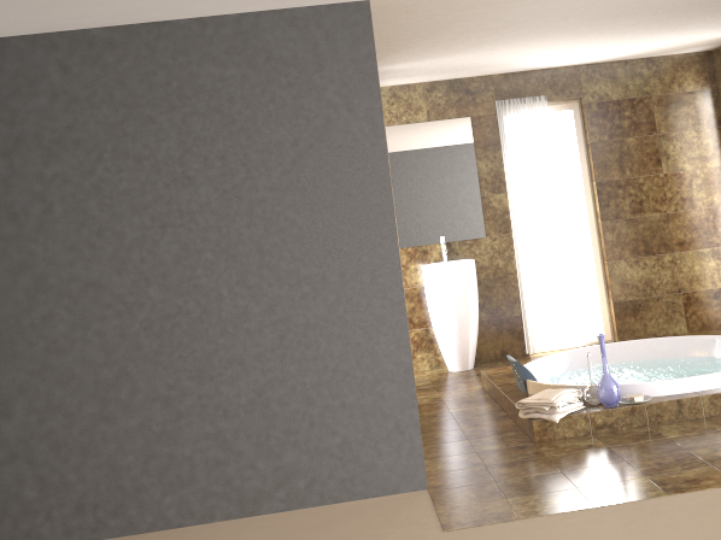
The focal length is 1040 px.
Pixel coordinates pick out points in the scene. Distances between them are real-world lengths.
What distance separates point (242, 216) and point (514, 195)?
4343mm

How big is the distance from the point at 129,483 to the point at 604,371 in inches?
105

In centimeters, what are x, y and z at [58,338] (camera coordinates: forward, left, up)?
(537, 148, -31)

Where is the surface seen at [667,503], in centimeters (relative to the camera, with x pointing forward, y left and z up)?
(467, -133, -99)

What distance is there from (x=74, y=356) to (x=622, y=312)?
542cm

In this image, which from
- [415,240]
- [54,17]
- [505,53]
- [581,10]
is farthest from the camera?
[415,240]

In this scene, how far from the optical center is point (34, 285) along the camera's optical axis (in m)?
5.36

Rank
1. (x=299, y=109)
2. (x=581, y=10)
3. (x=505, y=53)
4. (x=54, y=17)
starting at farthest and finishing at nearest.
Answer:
(x=505, y=53)
(x=581, y=10)
(x=299, y=109)
(x=54, y=17)

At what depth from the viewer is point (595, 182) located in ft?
30.4

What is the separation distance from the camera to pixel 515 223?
921 centimetres

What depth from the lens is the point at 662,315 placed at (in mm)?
9333

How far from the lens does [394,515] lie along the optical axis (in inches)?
201

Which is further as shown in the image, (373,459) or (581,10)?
(581,10)

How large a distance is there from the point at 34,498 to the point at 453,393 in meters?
3.45

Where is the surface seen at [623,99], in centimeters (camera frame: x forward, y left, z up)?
(923, -239, 153)

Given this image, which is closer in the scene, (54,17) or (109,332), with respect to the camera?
(54,17)

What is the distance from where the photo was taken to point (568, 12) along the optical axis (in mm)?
6395

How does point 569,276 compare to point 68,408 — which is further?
point 569,276

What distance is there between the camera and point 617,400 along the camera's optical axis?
6.14 meters

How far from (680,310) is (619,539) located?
5386mm

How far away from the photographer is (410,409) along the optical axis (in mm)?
5440

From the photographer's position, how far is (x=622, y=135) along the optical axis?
9.25m

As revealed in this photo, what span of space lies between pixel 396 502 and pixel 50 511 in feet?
5.45
